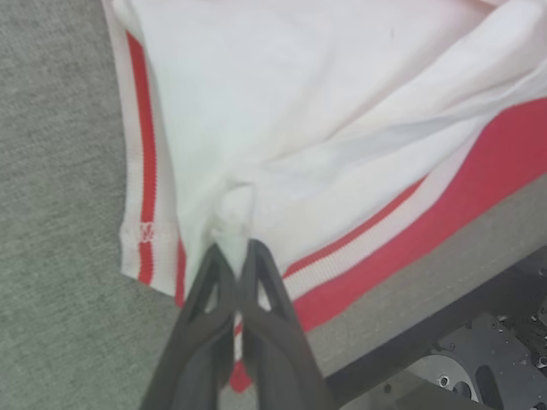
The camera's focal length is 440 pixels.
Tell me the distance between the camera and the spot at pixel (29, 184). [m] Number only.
0.112

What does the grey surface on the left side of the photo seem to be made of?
It seems to be made of woven fabric.

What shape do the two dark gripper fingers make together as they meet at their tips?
A pointed, upside-down V

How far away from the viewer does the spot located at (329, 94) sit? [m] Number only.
0.123

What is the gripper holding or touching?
It is pinching a piece of white fabric with red stripes.

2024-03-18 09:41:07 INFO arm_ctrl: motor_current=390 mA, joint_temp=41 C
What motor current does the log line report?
The log line reports a motor current of 390 mA.

